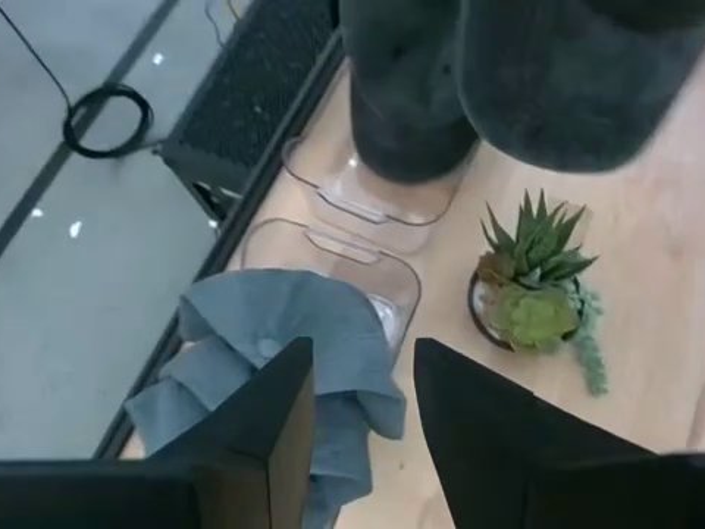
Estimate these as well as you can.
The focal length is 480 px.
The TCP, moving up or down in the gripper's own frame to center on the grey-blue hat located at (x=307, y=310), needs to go 0.101 metres down.
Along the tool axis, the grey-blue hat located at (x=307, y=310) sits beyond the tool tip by 0.242 metres.
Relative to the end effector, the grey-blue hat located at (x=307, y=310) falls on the left.
